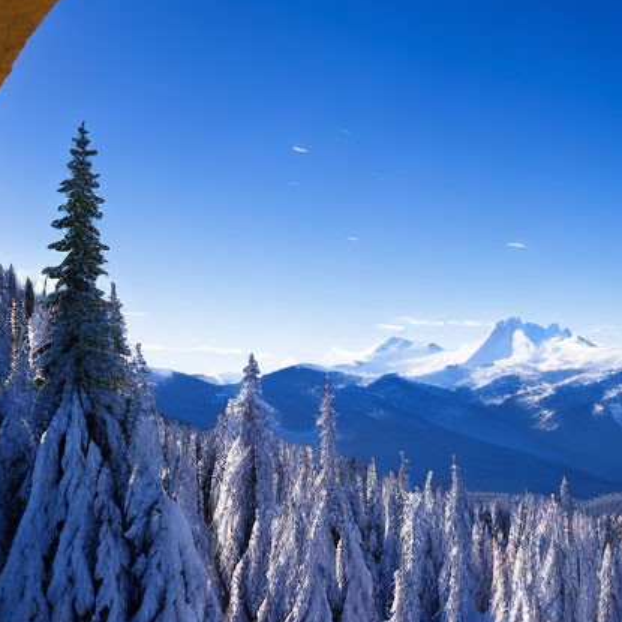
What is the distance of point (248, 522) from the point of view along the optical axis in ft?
80.3

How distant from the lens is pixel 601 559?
46.2m

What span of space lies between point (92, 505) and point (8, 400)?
3876 millimetres

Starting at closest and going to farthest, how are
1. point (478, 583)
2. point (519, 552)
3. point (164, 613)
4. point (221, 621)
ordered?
point (164, 613), point (221, 621), point (519, 552), point (478, 583)

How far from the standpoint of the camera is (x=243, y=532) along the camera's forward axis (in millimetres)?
24382

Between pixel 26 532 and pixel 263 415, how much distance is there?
9.45 m

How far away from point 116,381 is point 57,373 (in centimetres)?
135

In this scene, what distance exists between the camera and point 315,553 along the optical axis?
22.1 meters

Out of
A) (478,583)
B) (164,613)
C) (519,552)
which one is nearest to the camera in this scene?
(164,613)

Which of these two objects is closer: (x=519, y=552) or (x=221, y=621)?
(x=221, y=621)

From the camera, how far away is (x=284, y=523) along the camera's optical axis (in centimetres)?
2495

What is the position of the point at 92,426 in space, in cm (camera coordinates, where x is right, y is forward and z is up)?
(-522, 1660, -280)

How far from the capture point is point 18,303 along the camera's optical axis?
2887 inches

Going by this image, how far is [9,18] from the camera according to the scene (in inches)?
115

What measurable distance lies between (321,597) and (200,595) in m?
6.96

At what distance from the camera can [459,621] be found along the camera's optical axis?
45819 mm

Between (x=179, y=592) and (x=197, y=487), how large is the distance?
876 cm

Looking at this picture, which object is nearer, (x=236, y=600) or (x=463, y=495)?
(x=236, y=600)

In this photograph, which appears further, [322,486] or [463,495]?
[463,495]

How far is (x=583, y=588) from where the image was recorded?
4005 centimetres

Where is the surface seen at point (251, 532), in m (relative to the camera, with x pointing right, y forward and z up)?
(-2.08, 24.45, -8.10)

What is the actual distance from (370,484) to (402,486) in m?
5.01

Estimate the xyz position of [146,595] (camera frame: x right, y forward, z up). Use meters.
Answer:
(-3.64, 15.37, -6.42)
